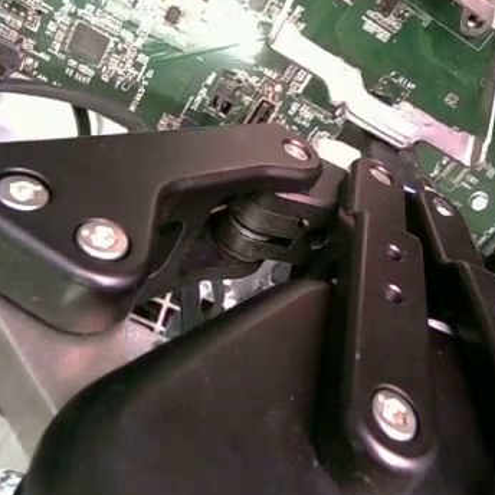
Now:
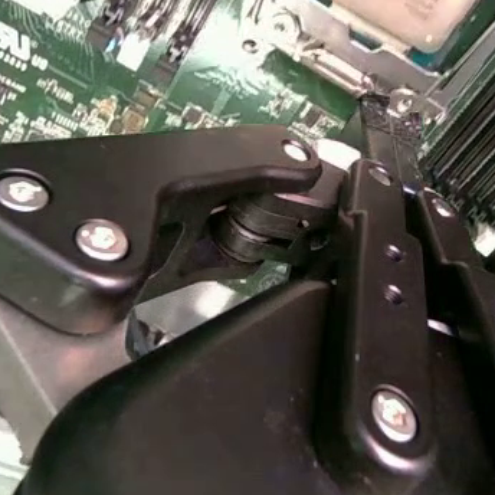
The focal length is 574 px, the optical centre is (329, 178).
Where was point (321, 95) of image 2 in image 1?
out of view
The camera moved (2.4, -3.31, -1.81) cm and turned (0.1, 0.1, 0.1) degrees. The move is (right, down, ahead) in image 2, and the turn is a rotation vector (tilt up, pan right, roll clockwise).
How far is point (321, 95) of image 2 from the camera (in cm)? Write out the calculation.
Match in image 1: out of view, so can't triangulate
Depth by eye ≈ 19.3 cm
